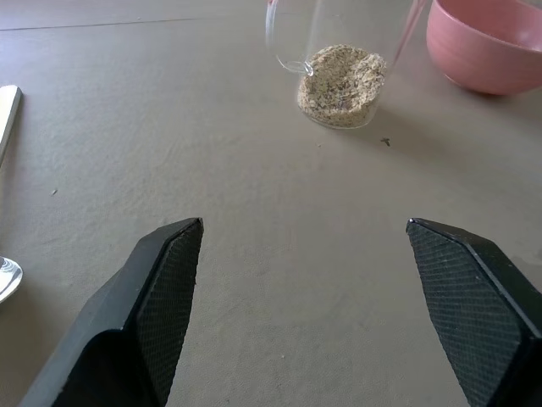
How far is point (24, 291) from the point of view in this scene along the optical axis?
13.6cm

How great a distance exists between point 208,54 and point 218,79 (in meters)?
0.036

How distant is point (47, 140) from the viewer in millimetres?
192

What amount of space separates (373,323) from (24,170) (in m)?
0.195

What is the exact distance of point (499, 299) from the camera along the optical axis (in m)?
0.063

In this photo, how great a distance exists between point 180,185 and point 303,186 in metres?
0.070

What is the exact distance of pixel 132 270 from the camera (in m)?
0.069

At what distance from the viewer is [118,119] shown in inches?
8.29

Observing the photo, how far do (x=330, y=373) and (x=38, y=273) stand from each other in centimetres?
13.1

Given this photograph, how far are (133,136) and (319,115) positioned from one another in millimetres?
123

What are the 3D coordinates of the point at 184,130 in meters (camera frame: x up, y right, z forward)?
(0.048, -0.055, 0.213)

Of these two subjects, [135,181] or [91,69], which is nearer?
[135,181]

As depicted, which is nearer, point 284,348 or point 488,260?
point 488,260

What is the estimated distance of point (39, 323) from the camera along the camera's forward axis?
0.421ft

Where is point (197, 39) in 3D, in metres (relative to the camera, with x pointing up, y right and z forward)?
(0.143, -0.062, 0.285)

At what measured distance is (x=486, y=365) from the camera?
0.213 feet

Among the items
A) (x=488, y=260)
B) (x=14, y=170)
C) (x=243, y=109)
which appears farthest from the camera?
(x=243, y=109)

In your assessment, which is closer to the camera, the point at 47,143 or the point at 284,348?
the point at 284,348

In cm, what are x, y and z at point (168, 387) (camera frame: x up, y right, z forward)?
(-3.8, -2.2, 7.0)

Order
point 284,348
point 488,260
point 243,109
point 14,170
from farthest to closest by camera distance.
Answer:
point 243,109 → point 14,170 → point 284,348 → point 488,260

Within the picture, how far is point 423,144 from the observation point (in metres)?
0.233

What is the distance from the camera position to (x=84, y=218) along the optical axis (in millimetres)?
163

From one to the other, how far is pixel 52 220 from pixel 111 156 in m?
0.049
